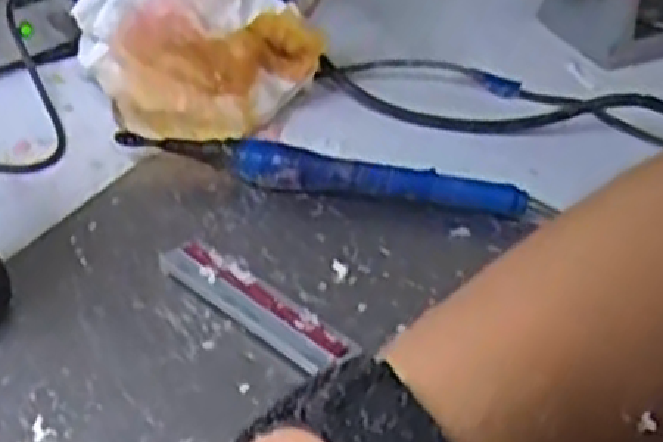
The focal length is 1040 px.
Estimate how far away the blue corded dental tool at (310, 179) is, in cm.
44.1
